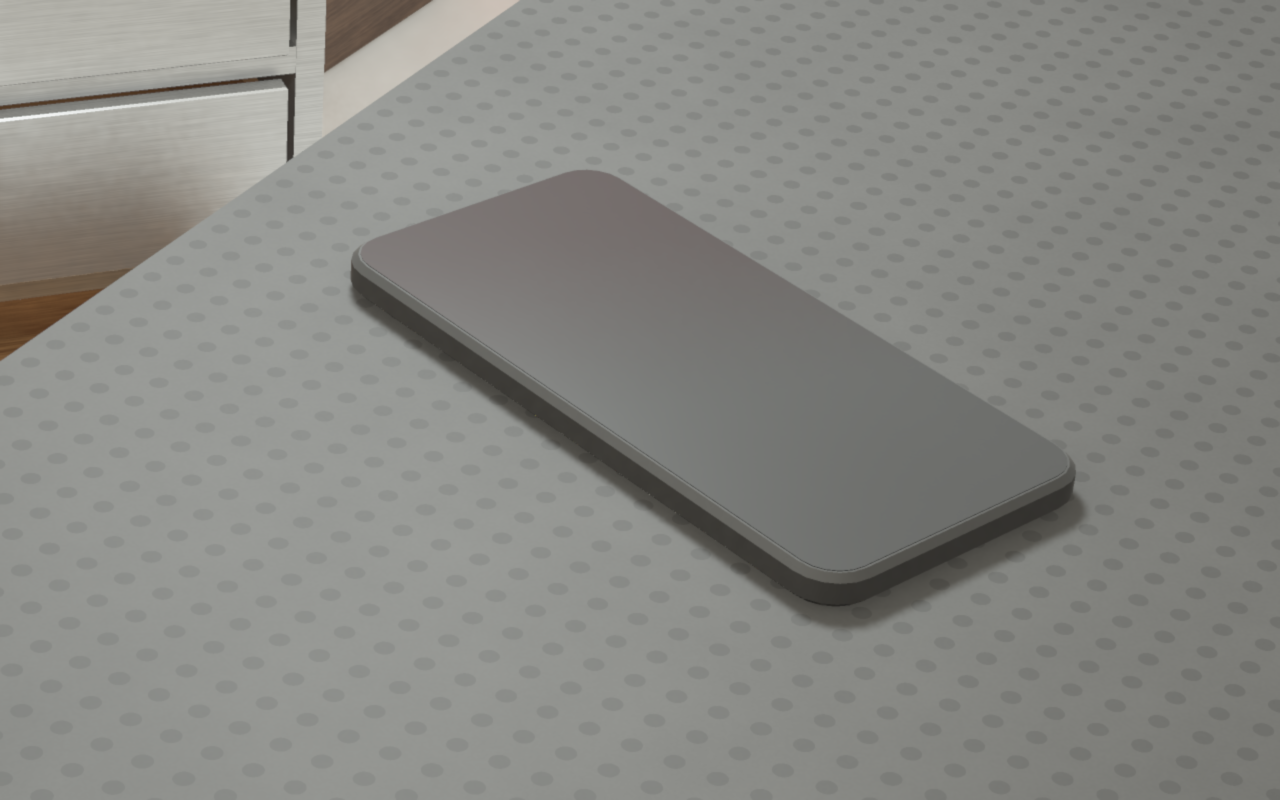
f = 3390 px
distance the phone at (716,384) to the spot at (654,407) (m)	0.017
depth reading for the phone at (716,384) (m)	0.709
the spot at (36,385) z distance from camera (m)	0.704
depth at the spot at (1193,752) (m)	0.628
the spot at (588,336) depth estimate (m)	0.722
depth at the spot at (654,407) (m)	0.700
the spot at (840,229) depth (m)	0.788
